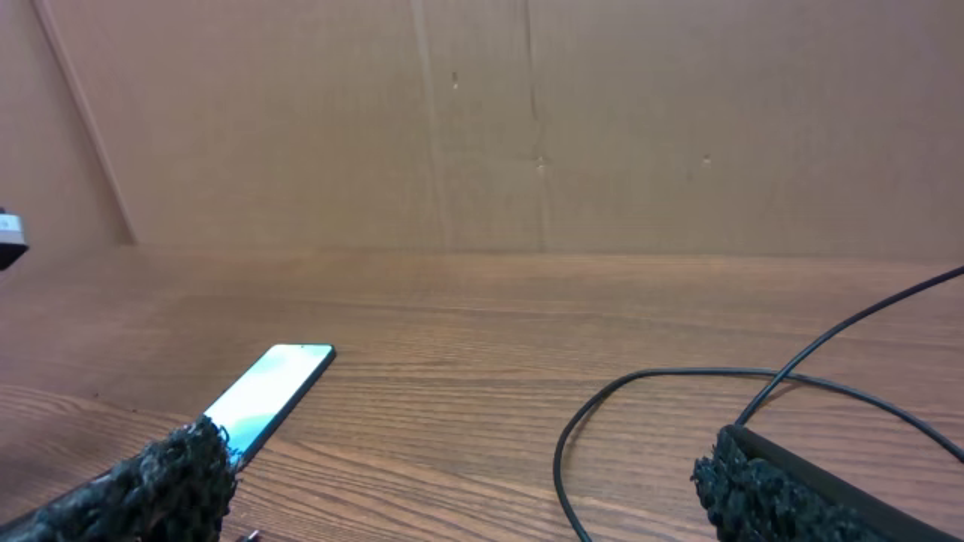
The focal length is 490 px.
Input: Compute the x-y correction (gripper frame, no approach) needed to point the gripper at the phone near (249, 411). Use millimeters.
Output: left by 195 millimeters and down by 209 millimeters
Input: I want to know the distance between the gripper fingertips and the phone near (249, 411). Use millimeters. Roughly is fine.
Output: 380 millimeters
